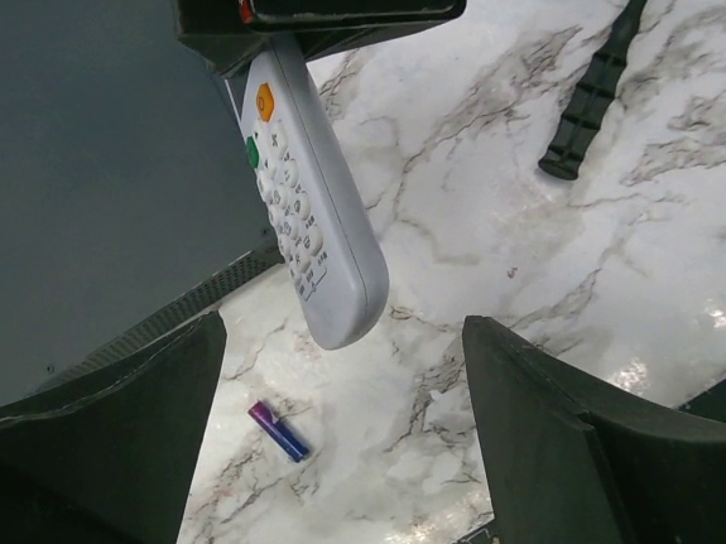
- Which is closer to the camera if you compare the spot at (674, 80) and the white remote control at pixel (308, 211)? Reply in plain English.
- The closer one is the white remote control at pixel (308, 211).
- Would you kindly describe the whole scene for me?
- A white remote control with an orange button and a green button is held up by something black at the top of the view, above a white surface with grey veins. A small purple and blue cylinder that looks like a battery lies on the surface, and a dark ridged handle is at the upper right. Two dark gripper fingers reach in from the lower corners, and a large dark grey object fills the left side.
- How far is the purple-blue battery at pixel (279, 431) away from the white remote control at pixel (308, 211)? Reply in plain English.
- My estimate is 19.2cm.
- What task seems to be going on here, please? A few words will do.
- Possibly putting a battery in a remote
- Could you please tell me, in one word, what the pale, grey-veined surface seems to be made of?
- Marble
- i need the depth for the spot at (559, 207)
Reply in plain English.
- The depth is 28.3cm.
